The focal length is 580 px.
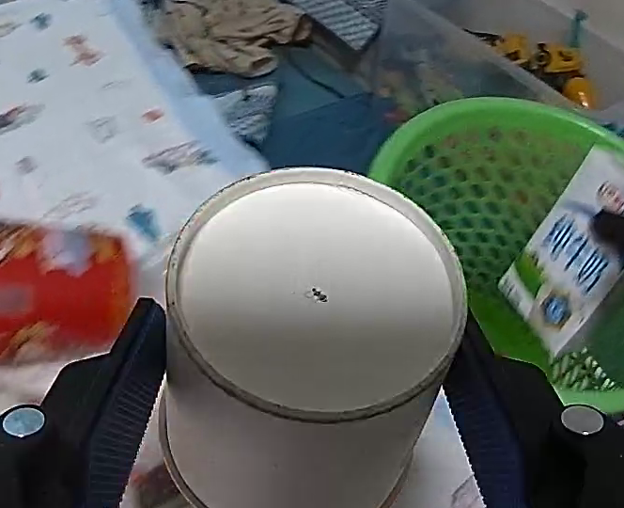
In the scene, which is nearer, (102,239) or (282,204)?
(282,204)

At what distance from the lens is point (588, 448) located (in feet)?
0.235

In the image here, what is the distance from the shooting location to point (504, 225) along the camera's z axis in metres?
0.527

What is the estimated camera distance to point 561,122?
0.443 m

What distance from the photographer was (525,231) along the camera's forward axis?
1.721 ft

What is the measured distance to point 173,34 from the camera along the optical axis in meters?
1.021

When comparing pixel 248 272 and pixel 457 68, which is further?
pixel 457 68

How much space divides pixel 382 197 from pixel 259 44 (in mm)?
1052

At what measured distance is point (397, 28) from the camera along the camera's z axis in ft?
2.908

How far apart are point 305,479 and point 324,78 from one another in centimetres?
103.9

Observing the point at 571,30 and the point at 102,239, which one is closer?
the point at 102,239

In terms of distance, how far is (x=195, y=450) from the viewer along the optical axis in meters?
0.115

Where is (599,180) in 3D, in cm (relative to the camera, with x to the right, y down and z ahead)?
(16.6, -3.8, 30.4)

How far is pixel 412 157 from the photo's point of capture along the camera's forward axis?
0.414m

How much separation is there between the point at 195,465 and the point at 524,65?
2.576ft

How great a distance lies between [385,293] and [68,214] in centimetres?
28.2

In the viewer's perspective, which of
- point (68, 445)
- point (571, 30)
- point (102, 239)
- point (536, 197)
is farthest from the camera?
point (571, 30)

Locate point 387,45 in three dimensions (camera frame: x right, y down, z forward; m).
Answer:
(0.129, -0.345, 0.920)

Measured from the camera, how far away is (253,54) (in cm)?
103.0

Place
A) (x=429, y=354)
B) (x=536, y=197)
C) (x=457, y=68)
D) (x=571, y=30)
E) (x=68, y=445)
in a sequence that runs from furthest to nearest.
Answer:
(x=571, y=30)
(x=457, y=68)
(x=536, y=197)
(x=429, y=354)
(x=68, y=445)

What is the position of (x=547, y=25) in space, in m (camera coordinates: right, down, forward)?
(0.435, -0.402, 0.936)

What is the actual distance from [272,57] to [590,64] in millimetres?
583

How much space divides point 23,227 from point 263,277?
18.1cm
